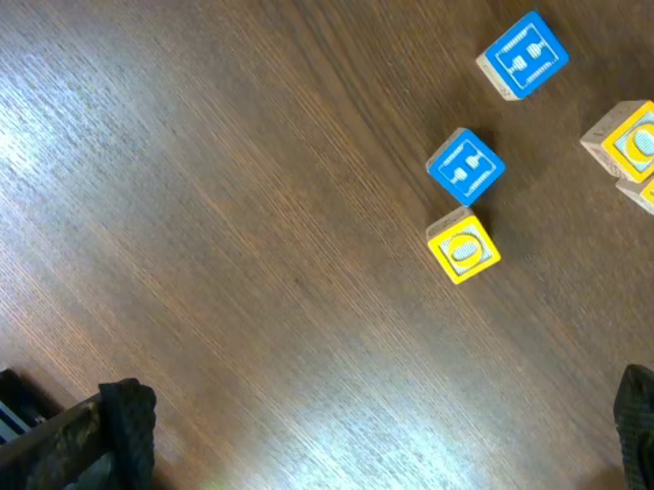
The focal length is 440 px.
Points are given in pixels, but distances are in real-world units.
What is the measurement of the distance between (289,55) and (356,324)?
173 millimetres

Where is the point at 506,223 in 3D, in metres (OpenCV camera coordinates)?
(0.110, -0.013, 0.261)

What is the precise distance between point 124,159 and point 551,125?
263 mm

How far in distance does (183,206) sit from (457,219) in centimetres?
17.4

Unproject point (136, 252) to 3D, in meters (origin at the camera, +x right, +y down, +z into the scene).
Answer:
(-0.127, 0.005, 0.312)

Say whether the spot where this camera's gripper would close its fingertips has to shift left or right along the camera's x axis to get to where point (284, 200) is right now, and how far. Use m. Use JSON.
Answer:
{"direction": "left", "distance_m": 0.035}

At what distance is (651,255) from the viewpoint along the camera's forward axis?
25.3 centimetres

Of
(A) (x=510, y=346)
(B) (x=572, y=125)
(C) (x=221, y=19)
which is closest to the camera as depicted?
(B) (x=572, y=125)

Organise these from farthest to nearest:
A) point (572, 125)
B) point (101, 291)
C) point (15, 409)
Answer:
point (15, 409), point (101, 291), point (572, 125)

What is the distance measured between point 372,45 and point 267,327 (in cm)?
19.2

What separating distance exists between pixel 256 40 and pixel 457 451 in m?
0.304

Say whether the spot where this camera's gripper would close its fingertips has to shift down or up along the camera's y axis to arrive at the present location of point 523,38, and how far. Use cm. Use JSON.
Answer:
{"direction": "up", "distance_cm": 13.4}

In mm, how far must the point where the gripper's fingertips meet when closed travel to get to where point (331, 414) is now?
242

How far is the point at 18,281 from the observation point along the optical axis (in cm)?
33.4

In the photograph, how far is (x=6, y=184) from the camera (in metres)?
0.315

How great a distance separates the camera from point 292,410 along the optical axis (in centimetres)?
32.5

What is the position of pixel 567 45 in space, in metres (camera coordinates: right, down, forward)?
(0.133, -0.110, 0.231)

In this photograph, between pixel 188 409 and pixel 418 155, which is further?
pixel 188 409

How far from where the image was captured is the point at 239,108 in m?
0.272

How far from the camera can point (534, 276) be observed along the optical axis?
10.50 inches

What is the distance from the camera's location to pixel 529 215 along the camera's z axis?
0.844 feet

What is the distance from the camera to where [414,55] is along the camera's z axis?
24.6 centimetres

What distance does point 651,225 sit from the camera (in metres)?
0.248

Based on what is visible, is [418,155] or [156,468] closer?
[156,468]

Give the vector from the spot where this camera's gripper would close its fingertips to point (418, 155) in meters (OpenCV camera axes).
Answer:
(0.046, -0.087, 0.165)

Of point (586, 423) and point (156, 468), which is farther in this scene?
point (586, 423)

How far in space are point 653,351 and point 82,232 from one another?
0.388 meters
